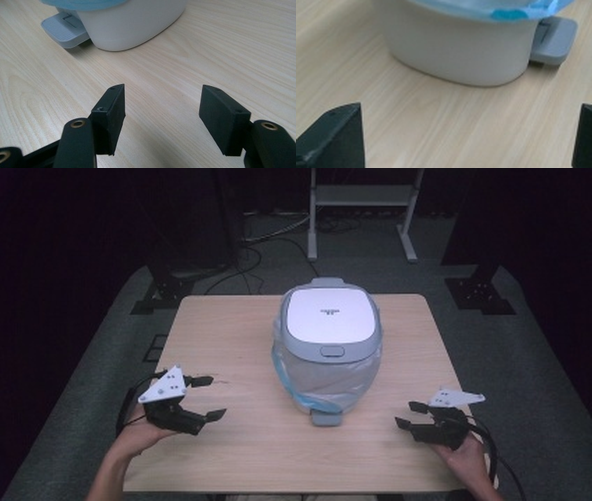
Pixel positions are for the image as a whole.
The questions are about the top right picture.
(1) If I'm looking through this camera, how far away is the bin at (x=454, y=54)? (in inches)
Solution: 11.3 in
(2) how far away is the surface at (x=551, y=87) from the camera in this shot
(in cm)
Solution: 30.5 cm
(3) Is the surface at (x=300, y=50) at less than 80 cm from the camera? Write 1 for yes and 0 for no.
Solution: 1
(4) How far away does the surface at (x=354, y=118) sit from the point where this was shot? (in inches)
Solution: 3.6 in
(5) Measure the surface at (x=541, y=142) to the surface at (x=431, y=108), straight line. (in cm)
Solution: 11.0 cm
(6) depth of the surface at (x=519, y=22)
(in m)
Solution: 0.252 m
